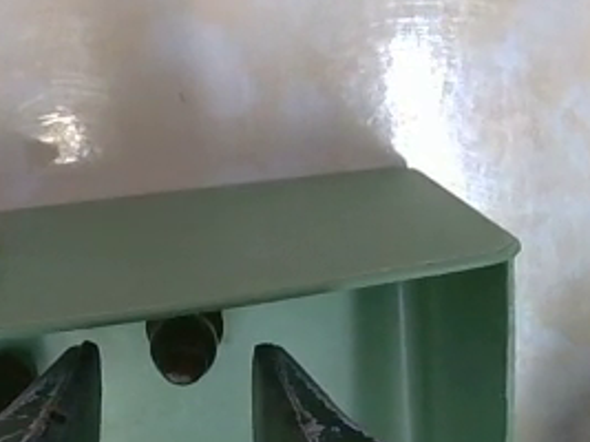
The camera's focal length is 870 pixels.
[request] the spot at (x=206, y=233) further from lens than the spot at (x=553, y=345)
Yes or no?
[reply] no
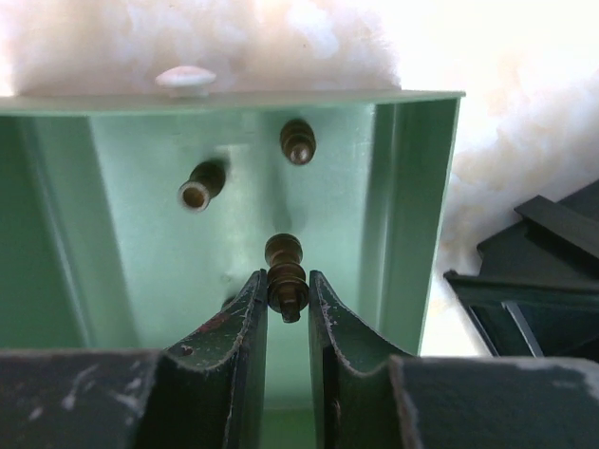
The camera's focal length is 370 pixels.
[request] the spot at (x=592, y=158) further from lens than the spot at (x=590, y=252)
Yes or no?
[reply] yes
